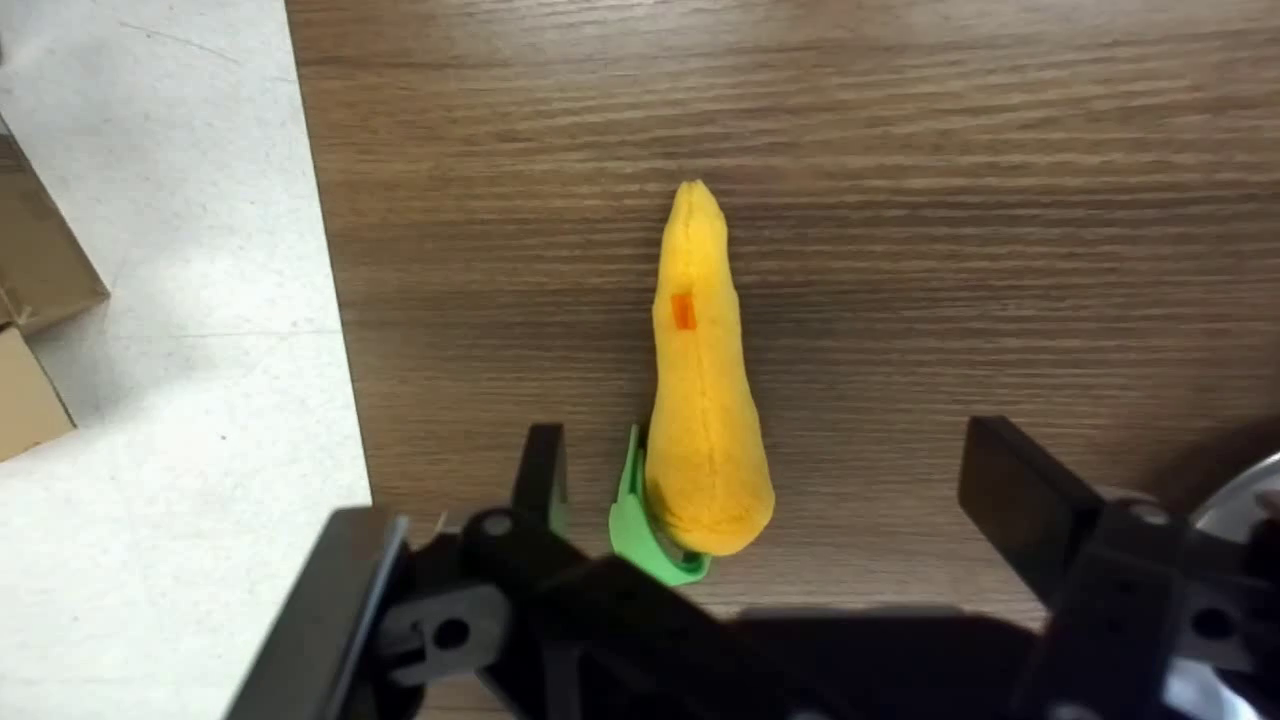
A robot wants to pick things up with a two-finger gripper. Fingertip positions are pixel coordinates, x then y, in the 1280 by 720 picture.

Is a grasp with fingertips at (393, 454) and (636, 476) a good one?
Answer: No

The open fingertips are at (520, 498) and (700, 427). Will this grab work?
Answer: No

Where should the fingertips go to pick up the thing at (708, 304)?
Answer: [[591, 480], [777, 400]]

